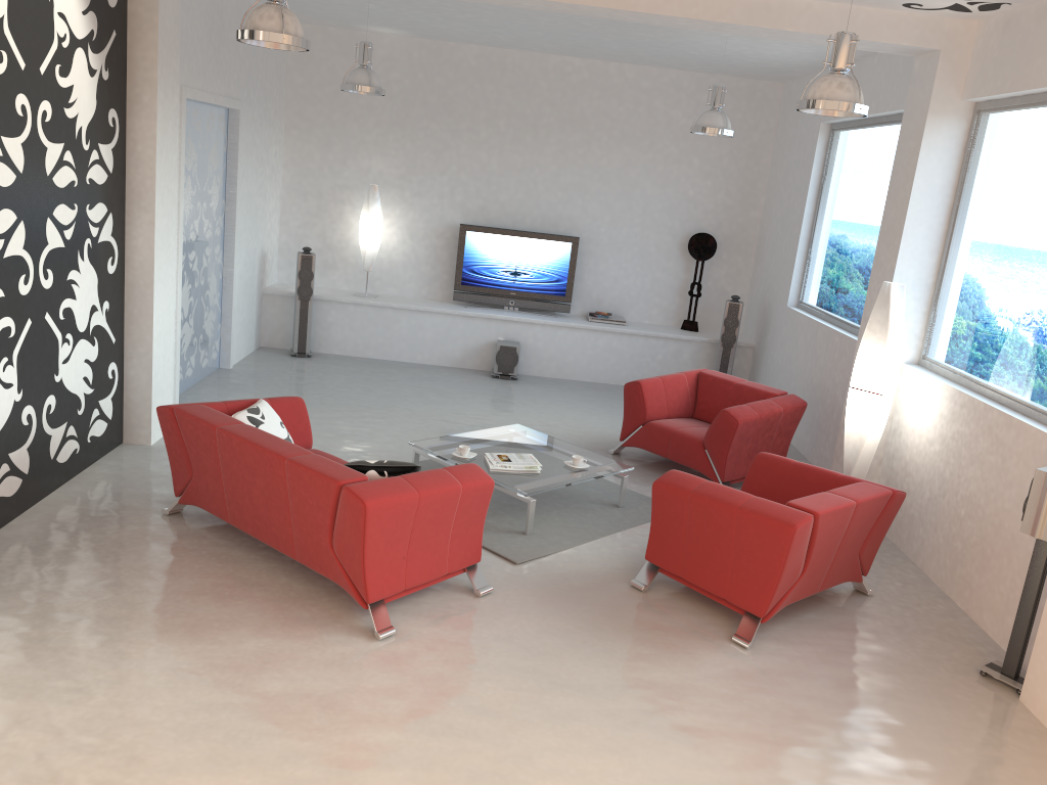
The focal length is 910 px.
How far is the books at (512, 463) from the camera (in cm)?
612.1
